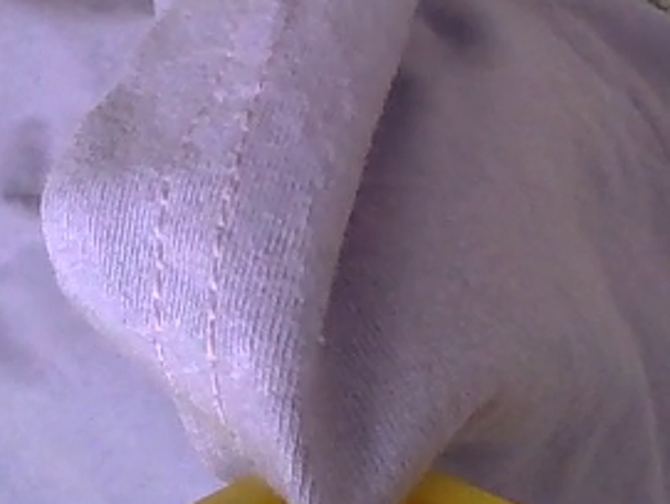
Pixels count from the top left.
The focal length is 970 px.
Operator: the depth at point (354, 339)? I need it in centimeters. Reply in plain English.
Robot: Measured from the camera, point (354, 339) is 8.5cm away.
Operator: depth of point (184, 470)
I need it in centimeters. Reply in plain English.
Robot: Looking through the camera, point (184, 470) is about 26.6cm away.
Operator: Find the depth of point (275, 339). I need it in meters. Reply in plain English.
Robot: Point (275, 339) sits 0.076m from the camera.
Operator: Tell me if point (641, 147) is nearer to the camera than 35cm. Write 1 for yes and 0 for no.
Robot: 1
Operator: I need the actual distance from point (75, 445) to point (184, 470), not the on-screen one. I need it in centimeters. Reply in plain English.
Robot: The straight-line distance between point (75, 445) and point (184, 470) is 3.7cm.
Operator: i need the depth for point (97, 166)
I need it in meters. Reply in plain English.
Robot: The distance from the camera to point (97, 166) is 0.081m.
